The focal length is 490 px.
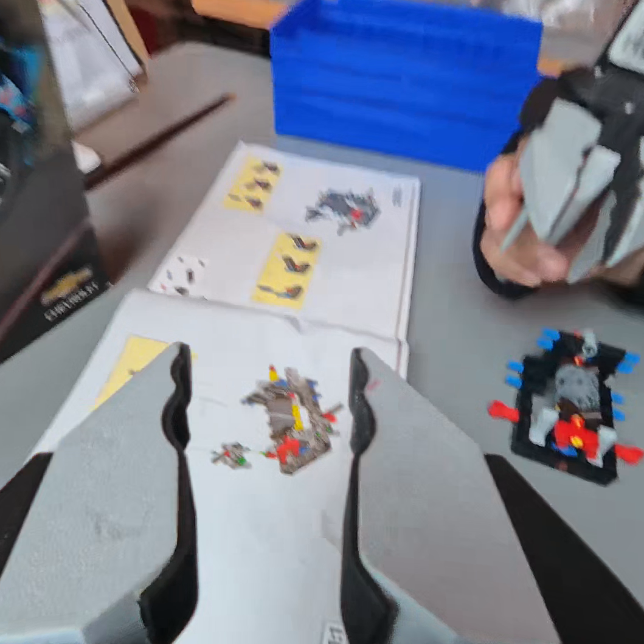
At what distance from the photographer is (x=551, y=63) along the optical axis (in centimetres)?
68.9

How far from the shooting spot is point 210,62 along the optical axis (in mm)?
769

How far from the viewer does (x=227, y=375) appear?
0.302 metres

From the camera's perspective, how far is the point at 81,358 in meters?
0.306

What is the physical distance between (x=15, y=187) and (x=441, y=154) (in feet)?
1.436

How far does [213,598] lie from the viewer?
204 millimetres

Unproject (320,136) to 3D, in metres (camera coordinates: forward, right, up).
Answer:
(0.594, -0.009, 0.199)

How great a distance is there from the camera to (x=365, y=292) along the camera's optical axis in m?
0.394

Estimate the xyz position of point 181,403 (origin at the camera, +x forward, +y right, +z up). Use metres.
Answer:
(0.105, -0.032, -0.019)

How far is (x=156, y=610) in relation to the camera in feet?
0.202

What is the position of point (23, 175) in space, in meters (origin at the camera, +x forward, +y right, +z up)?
(0.271, -0.168, 0.078)

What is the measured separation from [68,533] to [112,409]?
1.31 inches

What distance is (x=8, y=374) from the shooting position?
0.941 feet

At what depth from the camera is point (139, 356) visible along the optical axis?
300mm

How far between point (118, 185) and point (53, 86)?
212 millimetres
